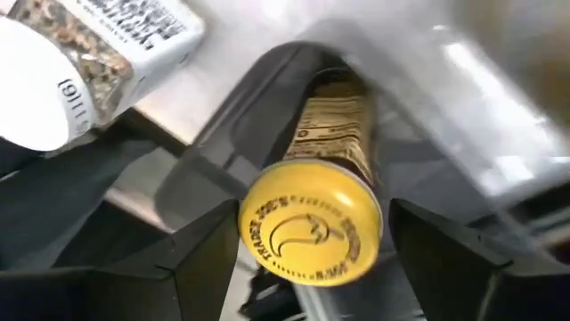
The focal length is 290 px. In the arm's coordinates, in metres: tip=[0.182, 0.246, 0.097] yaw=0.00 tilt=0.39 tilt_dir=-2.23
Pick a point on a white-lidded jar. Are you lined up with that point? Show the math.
White-lidded jar: at (62, 63)
Going straight down, the gripper lands at: (318, 210)
Error right in the image ≈ -0.087 m
Error up in the image ≈ 0.049 m
Image right, in the arm's axes = (cos(yaw), sin(yaw)) = (cos(0.00), sin(0.00)) = (1.000, 0.000)
Image up, in the arm's axes = (-sin(yaw), cos(yaw)) = (0.000, 1.000)
Move = error right × image right + error up × image up = -0.087 × (1.000, 0.000) + 0.049 × (0.000, 1.000) = (-0.087, 0.049) m
Target = tip + move = (0.182, 0.246) + (-0.087, 0.049) = (0.095, 0.295) m
Length of the move = √((-0.087)² + 0.049²) = 0.100 m
Lined up (within 0.02 m)? 0.100 ≥ 0.02, so no
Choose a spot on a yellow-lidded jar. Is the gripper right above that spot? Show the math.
Yellow-lidded jar: at (310, 234)
Going straight down, the gripper lands at: (318, 210)
Error right in the image ≈ 0.000 m
Error up in the image ≈ 0.006 m (as if seen from straight overhead; perspective puts the point's pixel below the landing spot)
Image right, in the arm's axes = (cos(yaw), sin(yaw)) = (cos(0.00), sin(0.00)) = (1.000, 0.000)
Image up, in the arm's axes = (-sin(yaw), cos(yaw)) = (0.000, 1.000)
Move = error right × image right + error up × image up = 0.000 × (1.000, 0.000) + 0.006 × (0.000, 1.000) = (0.000, 0.006) m
Target = tip + move = (0.182, 0.246) + (0.000, 0.006) = (0.182, 0.252) m
Length of the move = √(0.000² + 0.006²) = 0.006 m
Lined up (within 0.02 m)? 0.006 < 0.02, so yes
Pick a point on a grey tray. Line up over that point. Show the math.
Grey tray: at (223, 152)
Going straight down, the gripper lands at: (318, 210)
Error right in the image ≈ -0.092 m
Error up in the image ≈ -0.058 m (as if seen from straight overhead; perspective puts the point's pixel above the landing spot)
Image right, in the arm's axes = (cos(yaw), sin(yaw)) = (cos(0.00), sin(0.00)) = (1.000, 0.000)
Image up, in the arm's axes = (-sin(yaw), cos(yaw)) = (0.000, 1.000)
Move = error right × image right + error up × image up = -0.092 × (1.000, 0.000) + (-0.058) × (0.000, 1.000) = (-0.092, -0.058) m
Target = tip + move = (0.182, 0.246) + (-0.092, -0.058) = (0.090, 0.188) m
Length of the move = √((-0.092)² + (-0.058)²) = 0.109 m
Lined up to begin with (within 0.02 m)? 0.109 ≥ 0.02, so no
